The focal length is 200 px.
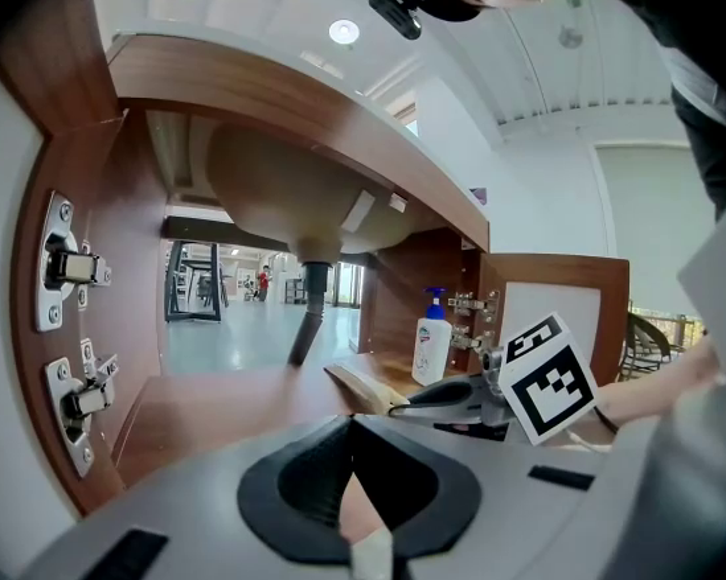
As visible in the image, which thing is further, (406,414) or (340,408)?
(340,408)

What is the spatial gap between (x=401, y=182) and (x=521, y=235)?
2.471 metres

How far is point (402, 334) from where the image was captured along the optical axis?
0.530 m

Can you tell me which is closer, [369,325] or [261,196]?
[261,196]

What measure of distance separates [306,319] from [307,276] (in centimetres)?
7.3

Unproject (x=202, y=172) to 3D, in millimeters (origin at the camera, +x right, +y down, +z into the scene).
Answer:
(-247, -196, 242)

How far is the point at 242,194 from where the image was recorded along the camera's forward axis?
22.4 centimetres

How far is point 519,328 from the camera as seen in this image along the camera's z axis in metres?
0.307

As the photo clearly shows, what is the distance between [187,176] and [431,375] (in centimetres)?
52.5

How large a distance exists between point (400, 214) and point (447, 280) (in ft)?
0.687

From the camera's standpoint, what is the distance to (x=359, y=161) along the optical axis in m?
0.156

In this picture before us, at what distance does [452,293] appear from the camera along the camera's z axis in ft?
1.428

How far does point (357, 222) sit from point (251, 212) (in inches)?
5.89

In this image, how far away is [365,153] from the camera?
0.161 metres

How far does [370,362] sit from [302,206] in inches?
13.31

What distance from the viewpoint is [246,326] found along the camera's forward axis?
4.747 feet

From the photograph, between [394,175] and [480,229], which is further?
[480,229]

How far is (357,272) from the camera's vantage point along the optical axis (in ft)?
14.499

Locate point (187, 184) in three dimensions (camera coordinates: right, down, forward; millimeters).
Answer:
(-305, -200, 263)

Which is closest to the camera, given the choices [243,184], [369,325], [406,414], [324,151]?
[324,151]

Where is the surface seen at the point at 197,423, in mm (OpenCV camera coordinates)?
(-175, 138, 142)

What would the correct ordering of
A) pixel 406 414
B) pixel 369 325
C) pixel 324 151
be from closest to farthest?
pixel 324 151
pixel 406 414
pixel 369 325

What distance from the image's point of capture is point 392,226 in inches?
13.18
